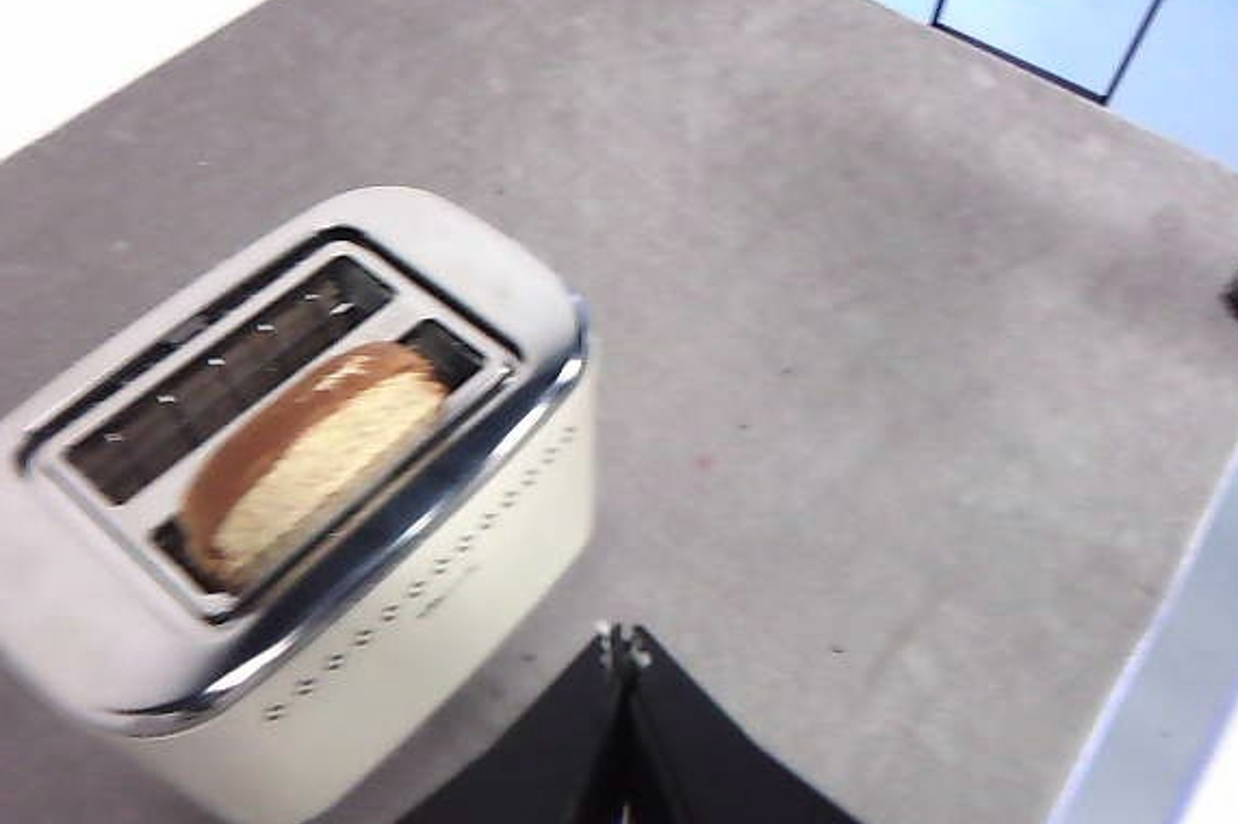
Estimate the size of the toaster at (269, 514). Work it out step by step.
True span ~ 25.0 cm
Endpoints: (62, 710), (538, 262)
Span in pixels = sqrt((538 - 62)**2 + (710 - 262)**2) = 654 px
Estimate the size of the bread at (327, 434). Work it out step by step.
True span ~ 10.6 cm
Endpoints: (191, 560), (416, 353)
Span in pixels = sqrt((416 - 191)**2 + (560 - 353)**2) = 306 px
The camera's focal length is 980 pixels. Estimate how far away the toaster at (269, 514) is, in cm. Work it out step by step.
Distance = focal length * true span / span in pixels = 980 * 25.0 / 654 = 37.5 cm
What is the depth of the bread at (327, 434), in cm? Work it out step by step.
Distance = focal length * true span / span in pixels = 980 * 10.6 / 306 = 33.9 cm
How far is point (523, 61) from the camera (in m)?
0.784
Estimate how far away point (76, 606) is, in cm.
34.2
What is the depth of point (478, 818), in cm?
8.3
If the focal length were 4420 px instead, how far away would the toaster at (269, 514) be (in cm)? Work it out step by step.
Distance = focal length * true span / span in pixels = 4420 * 25.0 / 654 = 169.0 cm
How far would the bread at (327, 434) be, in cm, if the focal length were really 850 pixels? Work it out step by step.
Distance = focal length * true span / span in pixels = 850 * 10.6 / 306 = 29.4 cm
